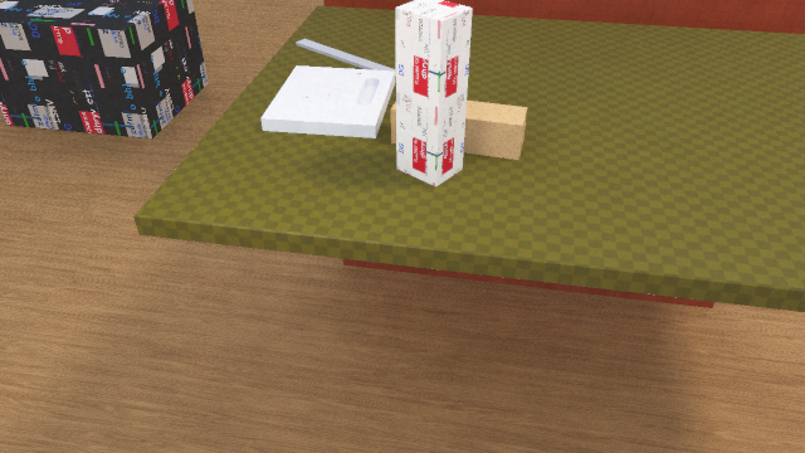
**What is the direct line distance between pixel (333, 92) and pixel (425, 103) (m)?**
0.266

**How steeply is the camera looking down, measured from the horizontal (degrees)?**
37

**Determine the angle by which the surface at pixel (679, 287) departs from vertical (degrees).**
0

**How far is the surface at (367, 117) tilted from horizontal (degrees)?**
0

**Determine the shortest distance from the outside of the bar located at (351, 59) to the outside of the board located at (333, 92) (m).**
0.018

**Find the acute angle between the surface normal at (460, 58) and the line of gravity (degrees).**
90

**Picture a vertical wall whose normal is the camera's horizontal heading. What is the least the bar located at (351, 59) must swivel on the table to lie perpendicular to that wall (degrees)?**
50

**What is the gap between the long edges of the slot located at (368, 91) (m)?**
0.023

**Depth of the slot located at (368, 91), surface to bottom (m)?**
0.012

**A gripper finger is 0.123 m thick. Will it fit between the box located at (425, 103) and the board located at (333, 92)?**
no

